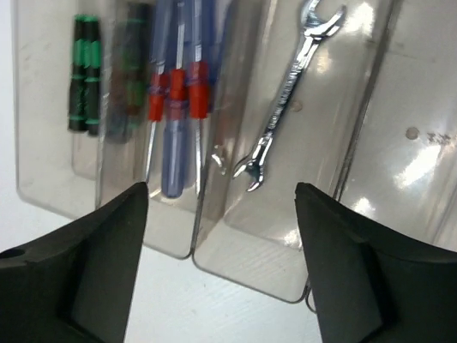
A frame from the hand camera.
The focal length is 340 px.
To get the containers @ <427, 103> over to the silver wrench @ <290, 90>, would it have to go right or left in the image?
left
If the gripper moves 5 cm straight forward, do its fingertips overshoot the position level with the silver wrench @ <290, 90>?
no
